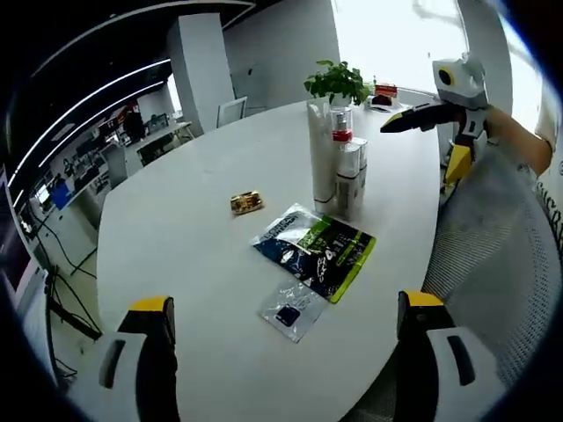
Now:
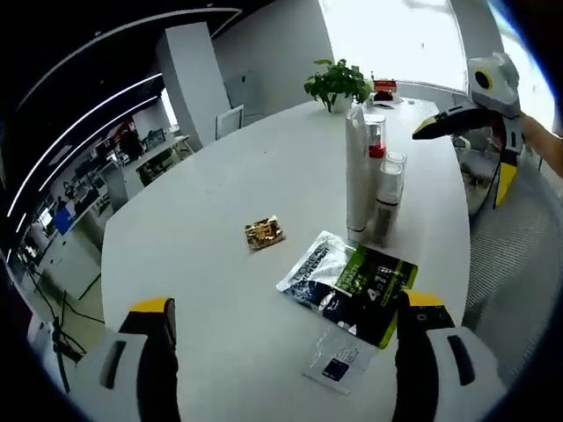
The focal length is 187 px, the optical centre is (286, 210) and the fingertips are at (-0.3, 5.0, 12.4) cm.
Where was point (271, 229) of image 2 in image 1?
[253, 199]
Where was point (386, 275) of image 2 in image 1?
[344, 241]
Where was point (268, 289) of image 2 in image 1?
[242, 245]
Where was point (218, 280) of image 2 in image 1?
[202, 238]
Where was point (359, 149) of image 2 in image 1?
[321, 132]
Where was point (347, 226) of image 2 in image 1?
[314, 198]
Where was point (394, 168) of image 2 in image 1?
[352, 147]
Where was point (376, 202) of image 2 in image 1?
[337, 177]
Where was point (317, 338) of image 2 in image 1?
[275, 286]
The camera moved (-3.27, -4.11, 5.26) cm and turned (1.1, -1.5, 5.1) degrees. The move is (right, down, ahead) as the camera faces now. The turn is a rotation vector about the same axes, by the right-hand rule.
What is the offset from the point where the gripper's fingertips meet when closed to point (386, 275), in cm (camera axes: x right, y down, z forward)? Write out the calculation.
In image 1: (344, 241)
Lens distortion: too large to triangulate
Estimated depth ≈ 20.4 cm
Right of the camera ≈ 12.9 cm
Down from the camera ≈ 8.4 cm
Offset = (right, down, depth) - fingertips = (12.9, 8.4, 20.4) - (-0.3, 5.0, 12.4) = (13.2, 3.4, 8.0) cm
Would closing now pinch that exact spot? no
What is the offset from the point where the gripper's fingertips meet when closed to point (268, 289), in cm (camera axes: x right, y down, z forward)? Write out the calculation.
In image 1: (242, 245)
Lens distortion: too large to triangulate
Estimated depth ≈ 23.4 cm
Right of the camera ≈ -2.3 cm
Down from the camera ≈ 10.6 cm
Offset = (right, down, depth) - fingertips = (-2.3, 10.6, 23.4) - (-0.3, 5.0, 12.4) = (-2.0, 5.6, 11.0) cm
Would closing now pinch that exact spot? no
